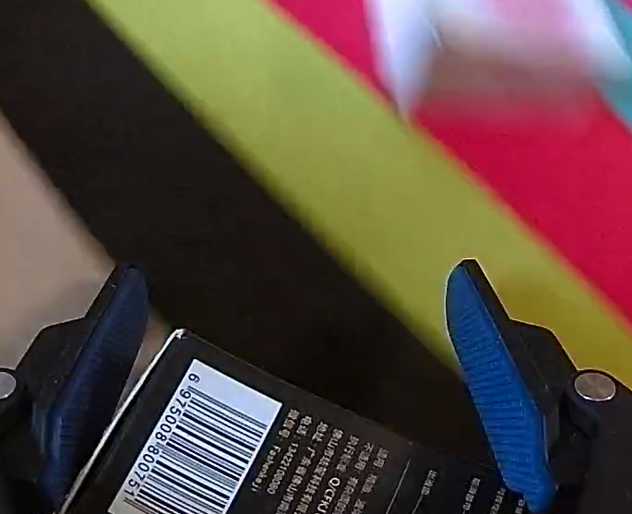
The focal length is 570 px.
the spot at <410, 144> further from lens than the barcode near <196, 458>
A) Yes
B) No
A

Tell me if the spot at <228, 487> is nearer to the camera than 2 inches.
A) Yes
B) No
B

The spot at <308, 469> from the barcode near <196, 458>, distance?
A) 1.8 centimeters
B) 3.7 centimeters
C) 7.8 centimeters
A

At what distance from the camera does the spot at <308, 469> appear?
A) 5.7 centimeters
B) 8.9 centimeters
B

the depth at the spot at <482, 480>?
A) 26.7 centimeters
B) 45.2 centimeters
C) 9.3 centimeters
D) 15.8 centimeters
C

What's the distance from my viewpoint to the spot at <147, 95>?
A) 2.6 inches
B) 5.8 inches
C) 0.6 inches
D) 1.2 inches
B

